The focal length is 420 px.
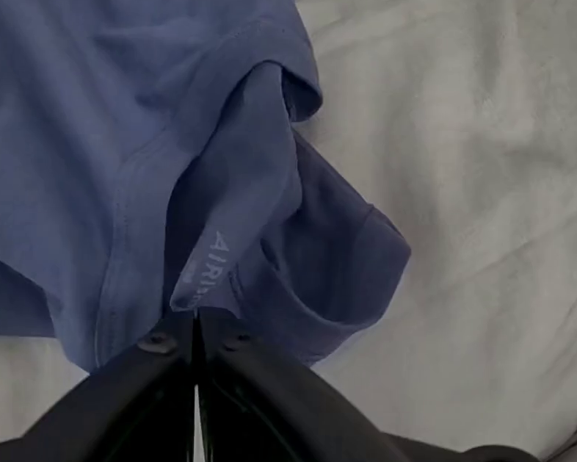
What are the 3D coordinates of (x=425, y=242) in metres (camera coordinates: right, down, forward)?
(0.052, 0.006, 0.157)

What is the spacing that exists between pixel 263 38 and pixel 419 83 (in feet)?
0.24

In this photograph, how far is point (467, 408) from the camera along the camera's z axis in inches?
5.65

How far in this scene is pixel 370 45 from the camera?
0.584ft

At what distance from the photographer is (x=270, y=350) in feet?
0.29

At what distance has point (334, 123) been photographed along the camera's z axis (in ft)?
0.55

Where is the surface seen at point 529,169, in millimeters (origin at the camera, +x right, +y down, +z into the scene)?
(106, -21, 164)

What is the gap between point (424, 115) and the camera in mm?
169

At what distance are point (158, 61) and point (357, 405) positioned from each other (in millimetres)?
158

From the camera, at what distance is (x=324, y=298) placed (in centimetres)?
15.0

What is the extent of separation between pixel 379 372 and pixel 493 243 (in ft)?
0.21

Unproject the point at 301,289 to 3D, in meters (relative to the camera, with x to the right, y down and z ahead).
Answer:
(0.005, 0.021, 0.151)

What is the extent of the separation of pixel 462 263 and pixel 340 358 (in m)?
0.06

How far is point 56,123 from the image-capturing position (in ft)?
0.49

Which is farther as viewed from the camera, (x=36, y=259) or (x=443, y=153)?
(x=443, y=153)

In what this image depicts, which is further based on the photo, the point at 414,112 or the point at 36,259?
the point at 414,112

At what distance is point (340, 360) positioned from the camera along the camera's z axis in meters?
0.15

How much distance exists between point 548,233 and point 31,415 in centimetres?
21.9

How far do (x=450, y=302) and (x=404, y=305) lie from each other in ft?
0.06

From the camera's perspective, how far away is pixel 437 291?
0.503 ft
